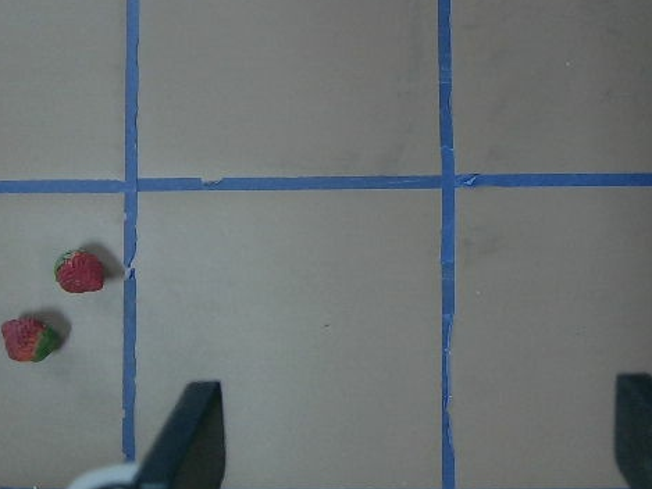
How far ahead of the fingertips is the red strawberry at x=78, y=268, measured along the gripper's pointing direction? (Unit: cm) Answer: 29.7 cm.
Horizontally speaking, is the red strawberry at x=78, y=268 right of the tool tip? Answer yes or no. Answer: No.
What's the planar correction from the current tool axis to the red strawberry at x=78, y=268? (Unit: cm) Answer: 22.2 cm left / 5.2 cm down.
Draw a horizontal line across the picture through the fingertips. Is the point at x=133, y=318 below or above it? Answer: Above.
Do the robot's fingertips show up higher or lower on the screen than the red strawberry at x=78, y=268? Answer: Lower.
